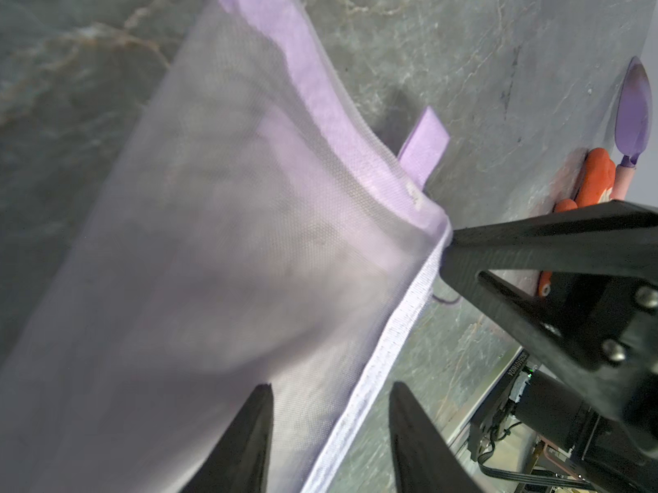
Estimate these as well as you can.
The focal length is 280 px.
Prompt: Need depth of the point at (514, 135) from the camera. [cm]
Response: 17.7

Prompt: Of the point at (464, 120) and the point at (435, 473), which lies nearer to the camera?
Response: point at (435, 473)

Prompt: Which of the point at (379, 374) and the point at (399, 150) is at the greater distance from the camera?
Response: point at (379, 374)

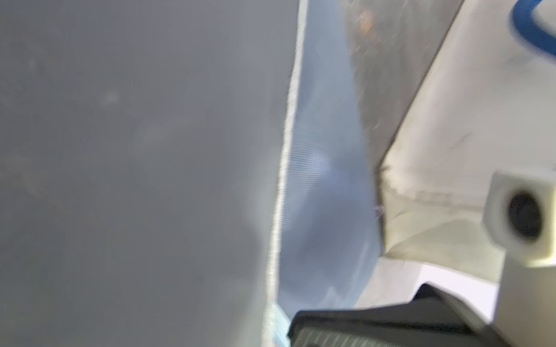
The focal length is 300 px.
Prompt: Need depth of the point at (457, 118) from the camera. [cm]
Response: 31.6

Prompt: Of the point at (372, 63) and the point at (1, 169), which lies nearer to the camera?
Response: point at (1, 169)

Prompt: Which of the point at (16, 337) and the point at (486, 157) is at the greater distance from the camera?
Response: point at (486, 157)

